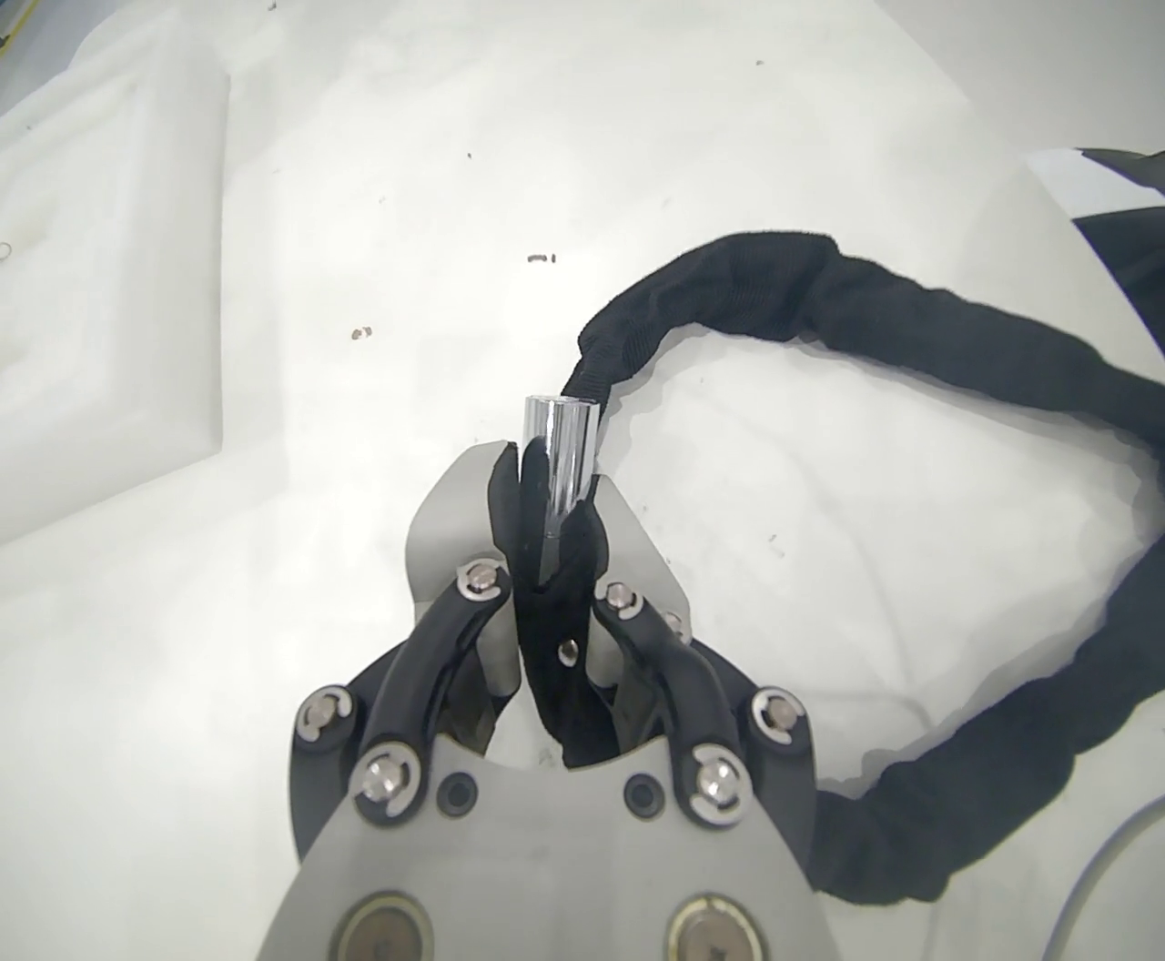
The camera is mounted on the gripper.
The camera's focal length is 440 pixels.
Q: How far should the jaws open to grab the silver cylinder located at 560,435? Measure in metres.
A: around 0.017 metres
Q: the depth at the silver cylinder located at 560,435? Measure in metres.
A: around 0.111 metres
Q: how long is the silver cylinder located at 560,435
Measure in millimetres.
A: around 46 millimetres
